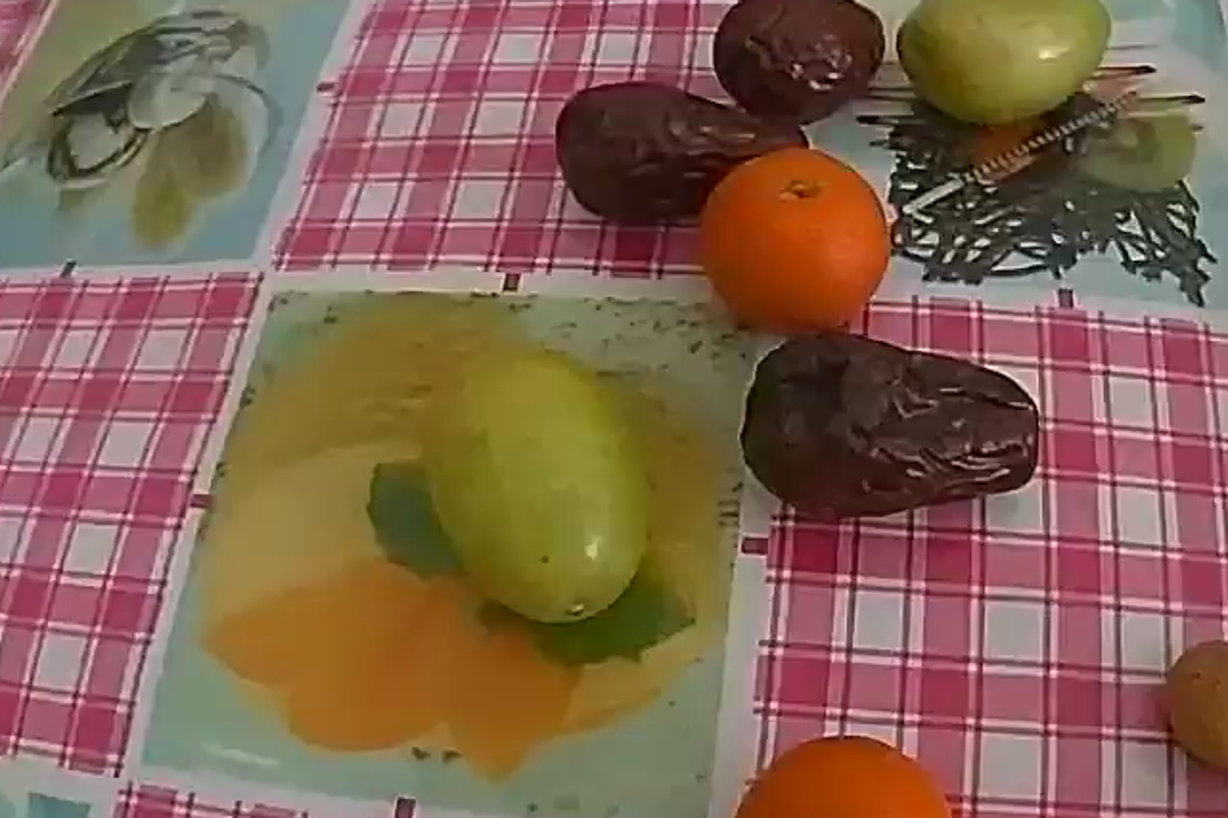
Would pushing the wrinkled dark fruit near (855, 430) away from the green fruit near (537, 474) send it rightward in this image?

yes

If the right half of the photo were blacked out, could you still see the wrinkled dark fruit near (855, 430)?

no

